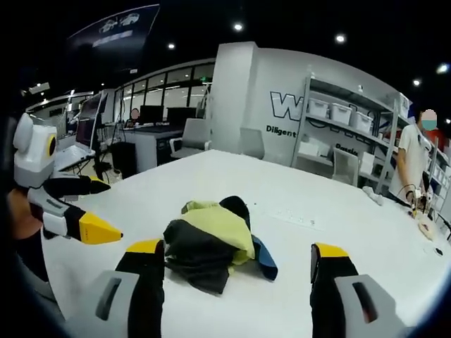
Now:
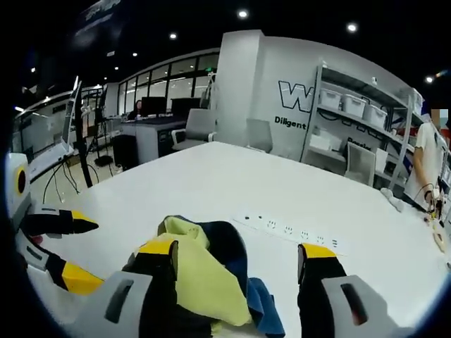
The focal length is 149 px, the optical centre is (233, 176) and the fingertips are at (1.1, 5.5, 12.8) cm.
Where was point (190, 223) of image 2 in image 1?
[209, 202]
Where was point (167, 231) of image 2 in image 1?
[189, 211]
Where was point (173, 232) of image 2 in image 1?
[197, 208]
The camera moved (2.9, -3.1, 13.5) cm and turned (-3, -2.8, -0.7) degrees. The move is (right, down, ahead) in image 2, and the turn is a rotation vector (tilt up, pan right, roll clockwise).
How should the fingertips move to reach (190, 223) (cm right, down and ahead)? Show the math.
Match in image 1: (209, 202)
Lens distortion: too large to triangulate
Depth by eye ≈ 22.8 cm
Right of the camera ≈ -7.1 cm
Down from the camera ≈ 7.7 cm
Offset = (right, down, depth) - fingertips = (-7.1, 7.7, 22.8) - (1.1, 5.5, 12.8) = (-8.2, 2.2, 10.0) cm
Between the fingers? no
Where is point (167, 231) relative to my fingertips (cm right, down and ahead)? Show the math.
Match in image 1: (189, 211)
Lens distortion: too large to triangulate
Depth by eye ≈ 25.7 cm
Right of the camera ≈ -13.0 cm
Down from the camera ≈ 10.8 cm
Offset = (right, down, depth) - fingertips = (-13.0, 10.8, 25.7) - (1.1, 5.5, 12.8) = (-14.1, 5.3, 12.9) cm
Between the fingers? no
